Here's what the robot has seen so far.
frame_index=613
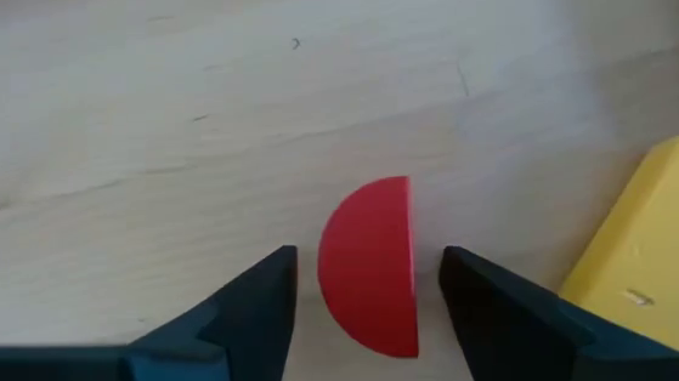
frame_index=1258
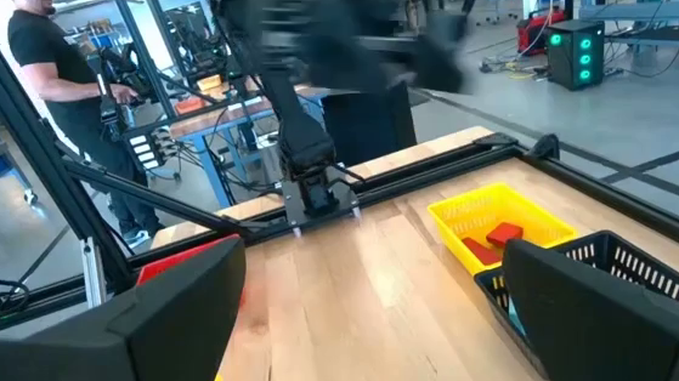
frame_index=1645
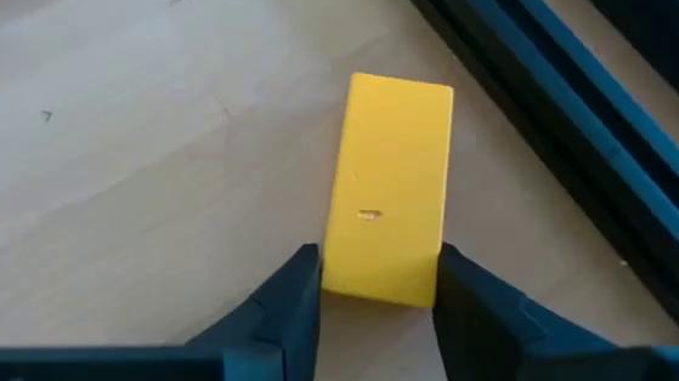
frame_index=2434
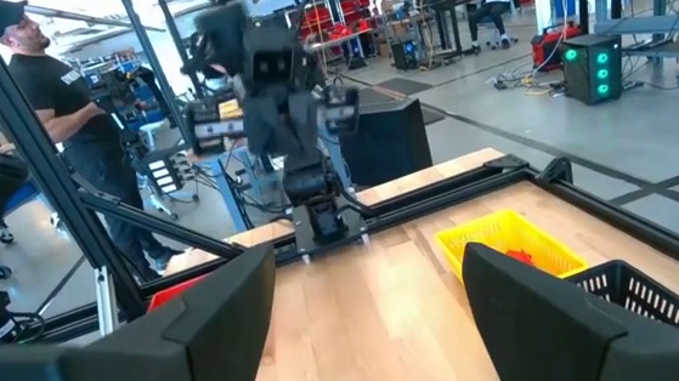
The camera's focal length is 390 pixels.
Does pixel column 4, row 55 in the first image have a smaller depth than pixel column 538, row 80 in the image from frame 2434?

Yes.

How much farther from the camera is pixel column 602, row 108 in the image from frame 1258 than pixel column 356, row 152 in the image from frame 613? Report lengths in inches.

109.2

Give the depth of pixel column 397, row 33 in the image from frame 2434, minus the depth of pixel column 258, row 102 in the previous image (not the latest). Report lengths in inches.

201.5

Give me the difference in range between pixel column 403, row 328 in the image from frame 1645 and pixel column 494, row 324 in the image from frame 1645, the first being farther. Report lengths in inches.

1.8

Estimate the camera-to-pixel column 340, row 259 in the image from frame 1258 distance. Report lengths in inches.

22.7

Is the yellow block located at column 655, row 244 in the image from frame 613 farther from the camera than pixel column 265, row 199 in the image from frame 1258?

No.

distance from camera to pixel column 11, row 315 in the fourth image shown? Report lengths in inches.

26.7

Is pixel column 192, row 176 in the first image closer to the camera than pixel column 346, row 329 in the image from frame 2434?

Yes.

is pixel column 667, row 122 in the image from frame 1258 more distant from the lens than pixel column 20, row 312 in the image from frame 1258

Yes.

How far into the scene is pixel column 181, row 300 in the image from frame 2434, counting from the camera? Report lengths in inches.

2.8

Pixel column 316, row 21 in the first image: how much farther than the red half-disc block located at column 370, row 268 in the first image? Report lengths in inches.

1.1

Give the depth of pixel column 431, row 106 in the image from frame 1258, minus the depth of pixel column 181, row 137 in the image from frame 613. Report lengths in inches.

147.9

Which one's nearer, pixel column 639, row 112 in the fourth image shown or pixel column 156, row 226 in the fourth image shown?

pixel column 156, row 226 in the fourth image shown

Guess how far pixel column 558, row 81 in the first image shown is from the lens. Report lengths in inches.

4.1

